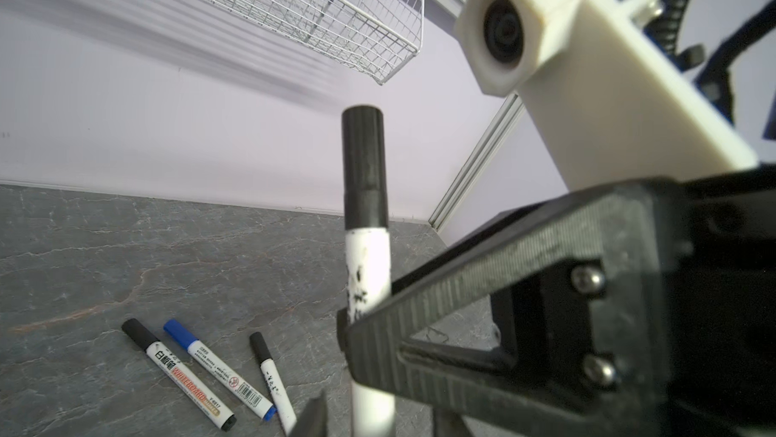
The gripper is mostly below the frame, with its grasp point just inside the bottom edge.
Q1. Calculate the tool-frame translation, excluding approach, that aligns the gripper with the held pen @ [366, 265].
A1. Left 0.1 centimetres and up 4.6 centimetres

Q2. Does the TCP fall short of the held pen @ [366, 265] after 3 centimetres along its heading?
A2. Nope

